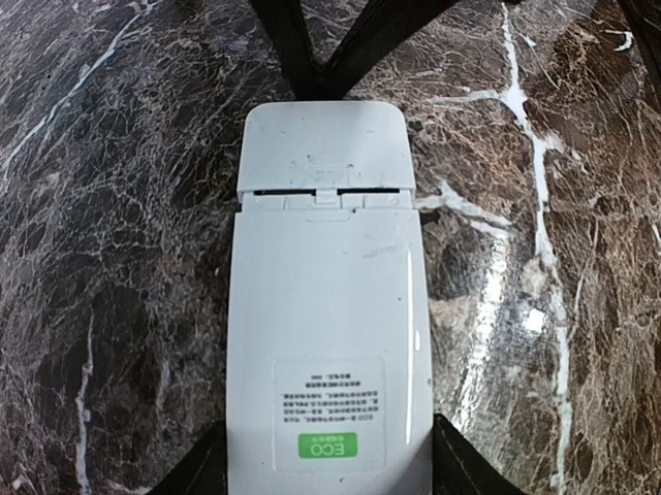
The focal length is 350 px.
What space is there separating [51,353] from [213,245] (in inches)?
3.14

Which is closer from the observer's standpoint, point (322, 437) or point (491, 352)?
point (322, 437)

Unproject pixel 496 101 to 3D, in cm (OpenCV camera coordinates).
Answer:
(7.8, -6.6, 13.5)

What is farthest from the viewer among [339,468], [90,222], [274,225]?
[90,222]

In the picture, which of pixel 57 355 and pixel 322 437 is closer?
pixel 322 437

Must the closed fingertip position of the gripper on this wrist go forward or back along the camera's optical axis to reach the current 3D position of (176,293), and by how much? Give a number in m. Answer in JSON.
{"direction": "forward", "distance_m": 0.019}

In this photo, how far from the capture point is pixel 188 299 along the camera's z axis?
0.364 feet

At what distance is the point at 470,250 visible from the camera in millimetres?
114

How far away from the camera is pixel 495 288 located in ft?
0.358

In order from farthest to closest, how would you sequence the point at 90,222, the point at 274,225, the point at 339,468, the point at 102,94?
the point at 102,94 → the point at 90,222 → the point at 274,225 → the point at 339,468

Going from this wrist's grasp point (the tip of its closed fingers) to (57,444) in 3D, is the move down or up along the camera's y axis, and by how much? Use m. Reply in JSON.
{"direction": "down", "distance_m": 0.020}

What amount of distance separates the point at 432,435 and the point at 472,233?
0.225 ft

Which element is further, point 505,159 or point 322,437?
point 505,159

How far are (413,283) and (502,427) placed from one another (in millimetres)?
59

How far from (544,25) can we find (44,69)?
1.044 feet

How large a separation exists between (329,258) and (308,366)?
0.096ft

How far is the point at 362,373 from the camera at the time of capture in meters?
0.086

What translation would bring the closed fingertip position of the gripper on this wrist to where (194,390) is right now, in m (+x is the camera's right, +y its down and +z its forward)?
(-0.043, -0.009, 0.009)

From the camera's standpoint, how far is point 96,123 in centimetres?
13.9

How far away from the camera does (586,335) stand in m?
0.102

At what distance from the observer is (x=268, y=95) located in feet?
0.452

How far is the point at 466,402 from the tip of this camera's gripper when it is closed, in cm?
4.4

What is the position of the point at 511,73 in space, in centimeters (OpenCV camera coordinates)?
(9.3, -8.6, 14.2)

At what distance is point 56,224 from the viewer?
122mm

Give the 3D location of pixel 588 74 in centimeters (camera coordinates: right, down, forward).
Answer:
(15.1, -9.9, 14.4)

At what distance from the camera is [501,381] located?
3.90 inches

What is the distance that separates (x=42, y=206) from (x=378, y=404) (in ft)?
0.519
